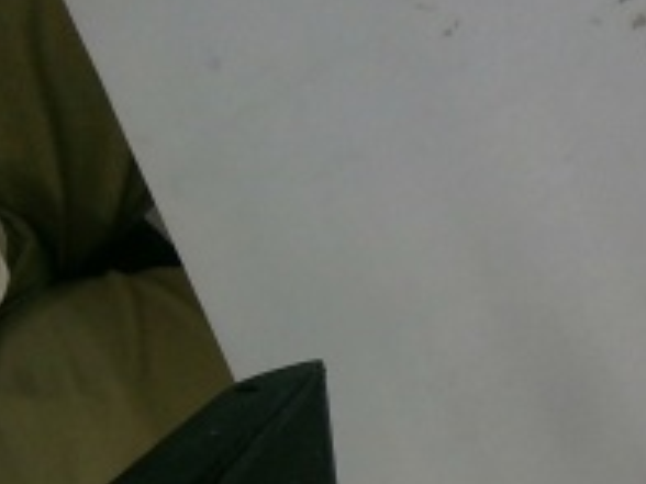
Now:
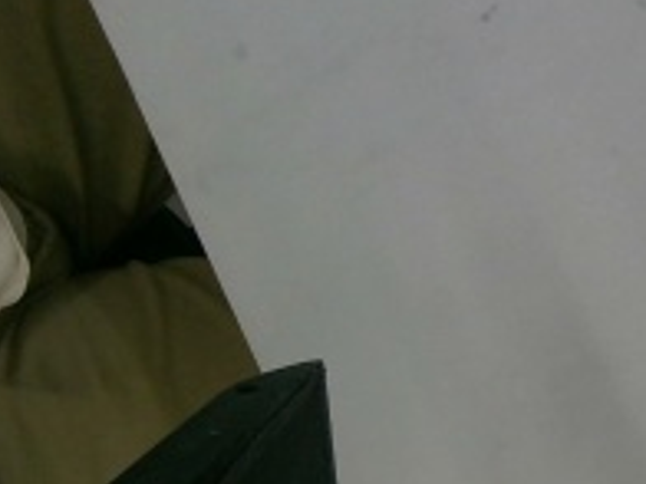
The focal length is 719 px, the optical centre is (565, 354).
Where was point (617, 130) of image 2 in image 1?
[573, 139]
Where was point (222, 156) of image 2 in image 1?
[196, 162]
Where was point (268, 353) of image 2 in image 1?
[238, 350]
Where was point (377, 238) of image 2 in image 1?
[344, 241]
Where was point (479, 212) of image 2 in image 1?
[441, 216]
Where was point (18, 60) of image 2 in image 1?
[1, 75]
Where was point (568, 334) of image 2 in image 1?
[525, 331]
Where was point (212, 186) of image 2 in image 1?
[186, 190]
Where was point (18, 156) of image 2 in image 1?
out of view
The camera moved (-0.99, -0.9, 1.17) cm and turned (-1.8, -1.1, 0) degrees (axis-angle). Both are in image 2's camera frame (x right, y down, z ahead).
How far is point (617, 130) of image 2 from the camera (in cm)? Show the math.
Same point in image 1: (573, 139)
Lens distortion: small
Without the rotation = (573, 139) rotated by (1.8, 1.1, 0) degrees = (587, 114)
Parallax in x = 587 - 617 = -30 px
Pixels from centre = 587 - 565 = 22 px
Depth = (focal length × move right - pixels from centre × move ahead) / parallax = (719 × (-0.99) - 22 × 1.17) / (-30) = (-711.81 - 25.74) / (-30) = -737.55 / (-30) = 24.6 cm
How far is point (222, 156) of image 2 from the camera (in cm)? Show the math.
Same point in image 1: (196, 162)
Lens distortion: small
Without the rotation = (196, 162) rotated by (1.8, 1.1, 0) degrees = (210, 140)
Parallax in y = 140 - 156 = -16 px
Pixels from centre = 140 - 354 = -214 px
Depth = (focal length × move down - pixels from centre × move ahead) / parallax = (719 × (-0.9) - (-214) × 1.17) / (-16) = (-647.1 - (-250.38)) / (-16) = -396.72 / (-16) = 24.8 cm
